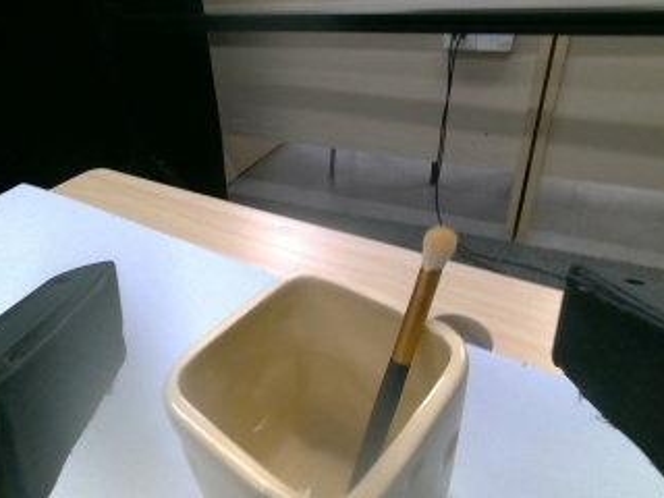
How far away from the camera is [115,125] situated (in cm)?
138.4

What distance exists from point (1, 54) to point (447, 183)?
150.1 cm

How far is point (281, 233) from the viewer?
0.453 metres

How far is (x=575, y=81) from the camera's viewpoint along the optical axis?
47.00 inches

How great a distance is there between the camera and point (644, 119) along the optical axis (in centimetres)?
117.5

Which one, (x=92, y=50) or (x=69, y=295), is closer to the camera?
(x=69, y=295)

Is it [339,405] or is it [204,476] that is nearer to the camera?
[204,476]

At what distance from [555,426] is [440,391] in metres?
0.148

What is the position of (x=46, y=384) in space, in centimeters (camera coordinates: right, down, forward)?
(-4.0, 1.9, 6.0)

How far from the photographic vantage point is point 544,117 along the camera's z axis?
4.158 ft

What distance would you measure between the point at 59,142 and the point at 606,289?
144.3 centimetres

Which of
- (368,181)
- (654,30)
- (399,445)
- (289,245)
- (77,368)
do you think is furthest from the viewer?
(368,181)

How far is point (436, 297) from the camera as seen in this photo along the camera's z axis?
0.366 meters

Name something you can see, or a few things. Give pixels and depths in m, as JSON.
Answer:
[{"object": "makeup brush", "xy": [403, 343], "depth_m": 0.161}]

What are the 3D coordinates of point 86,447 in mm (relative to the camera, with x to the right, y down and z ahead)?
(-141, 114, 247)

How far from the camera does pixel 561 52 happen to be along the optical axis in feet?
3.828

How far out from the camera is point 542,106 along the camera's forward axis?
1255 mm

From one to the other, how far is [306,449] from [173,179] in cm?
143.5
